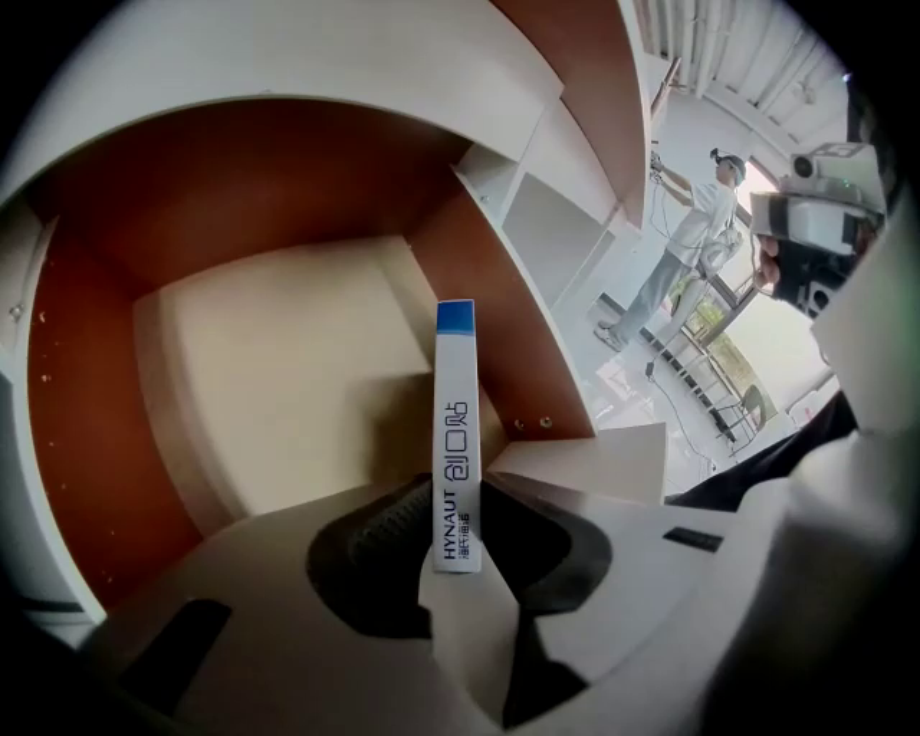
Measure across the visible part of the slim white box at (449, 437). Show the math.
Physical size ≈ 2.2 cm
Edge pixels: (433, 437), (479, 437)
Size in the image = 479 - 433 = 46 px
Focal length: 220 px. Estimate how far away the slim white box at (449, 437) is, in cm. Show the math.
Distance = focal length * physical size / size in the image = 220 * 2.2 / 46 = 10.5 cm
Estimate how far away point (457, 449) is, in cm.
9.8
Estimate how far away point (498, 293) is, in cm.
17.5
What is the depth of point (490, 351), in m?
0.20
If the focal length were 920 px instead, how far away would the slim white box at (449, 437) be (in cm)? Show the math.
Distance = focal length * physical size / size in the image = 920 * 2.2 / 46 = 44.0 cm
